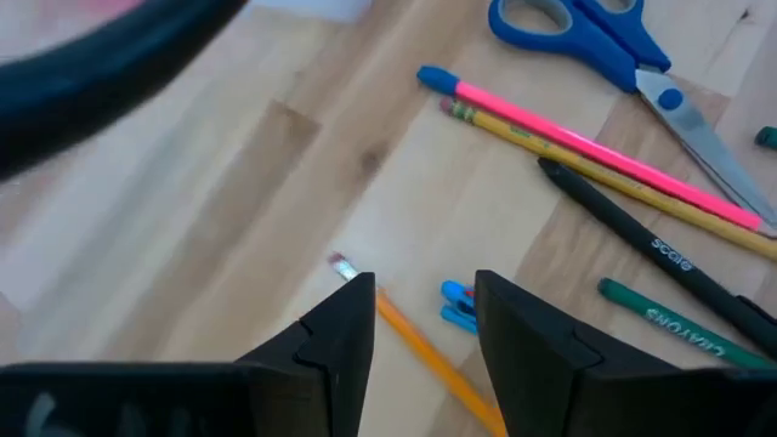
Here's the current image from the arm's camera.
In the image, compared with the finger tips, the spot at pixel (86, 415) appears lower.
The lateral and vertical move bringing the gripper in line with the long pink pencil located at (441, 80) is 2 centimetres to the right and 6 centimetres up.
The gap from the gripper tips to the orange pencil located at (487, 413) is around 10 centimetres.
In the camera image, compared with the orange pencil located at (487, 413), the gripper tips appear higher.
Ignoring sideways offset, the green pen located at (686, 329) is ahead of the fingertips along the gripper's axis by 4 centimetres.
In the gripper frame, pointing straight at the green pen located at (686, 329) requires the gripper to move down.
